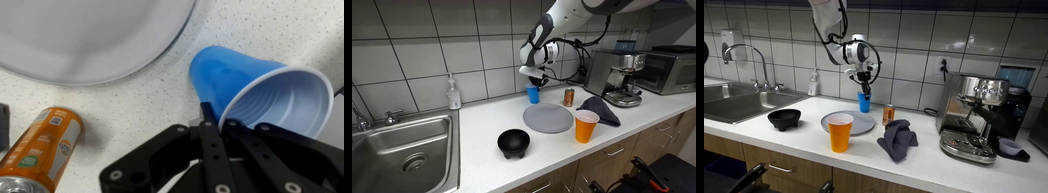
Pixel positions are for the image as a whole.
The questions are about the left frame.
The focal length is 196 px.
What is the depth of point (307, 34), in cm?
23.3
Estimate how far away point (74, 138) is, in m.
0.240
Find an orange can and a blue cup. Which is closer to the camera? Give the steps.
Orange can: at (44, 150), depth ≈ 19.7 cm
Blue cup: at (215, 67), depth ≈ 17.7 cm
Compare the depths: 17.7 < 19.7
Closer to the camera: blue cup
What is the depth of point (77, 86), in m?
0.242
